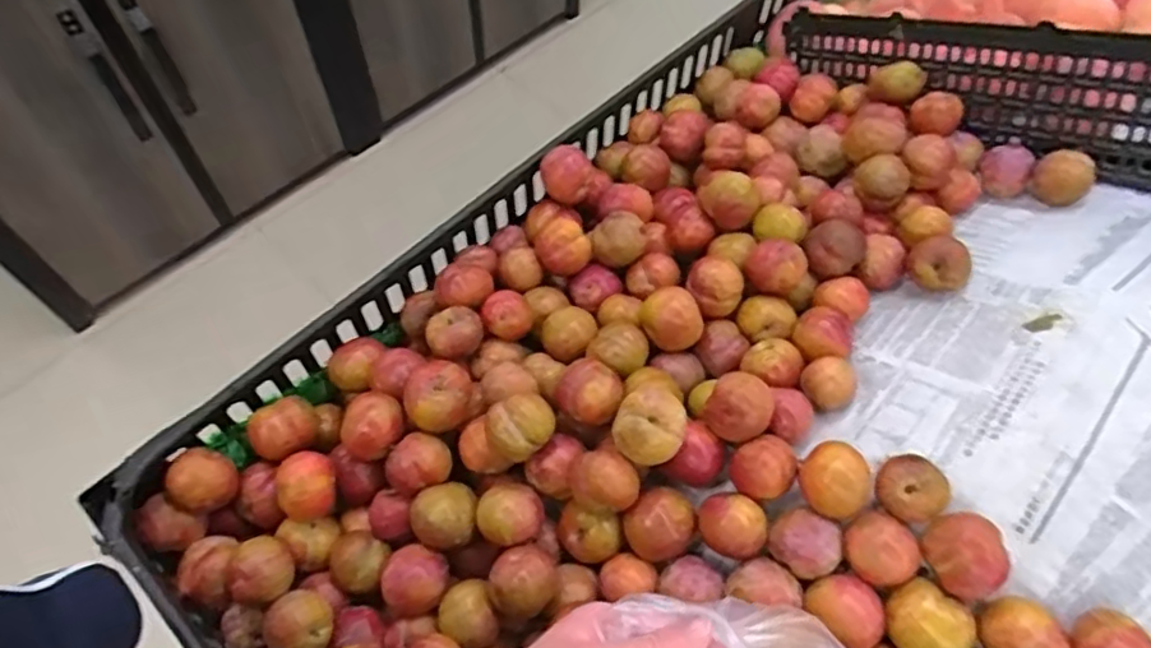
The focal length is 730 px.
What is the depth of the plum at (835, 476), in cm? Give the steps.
Opposite edges: (837, 440), (837, 521)
Physical size ≈ 5.2 cm
Size in the image = 521 - 440 = 81 px
Depth = focal length * physical size / size in the image = 730 * 5.2 / 81 = 46.9 cm
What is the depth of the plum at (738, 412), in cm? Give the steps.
Opposite edges: (758, 376), (726, 441)
Physical size ≈ 4.9 cm
Size in the image = sqrt((758 - 726)^2 + (441 - 376)^2) = 72 px
Depth = focal length * physical size / size in the image = 730 * 4.9 / 72 = 49.7 cm
